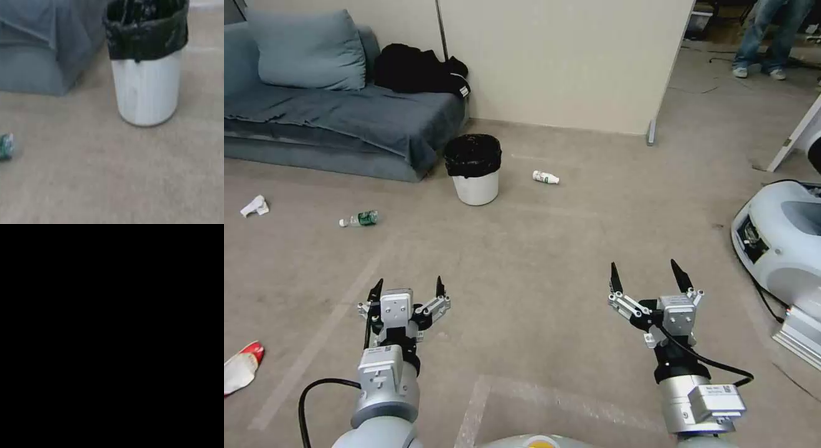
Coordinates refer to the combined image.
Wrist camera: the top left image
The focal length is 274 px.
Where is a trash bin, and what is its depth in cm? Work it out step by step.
Pixel: (146, 57)
Opposite edges: (111, 63), (180, 51)
Span in the image = √((180 - 111)² + (63 - 51)²) = 70 px
True span ≈ 19.7 cm
Distance = focal length × true span / span in the image = 274 × 19.7 / 70 = 77.1 cm
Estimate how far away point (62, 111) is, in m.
1.030
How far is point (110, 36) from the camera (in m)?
0.766
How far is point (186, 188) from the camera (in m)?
0.694
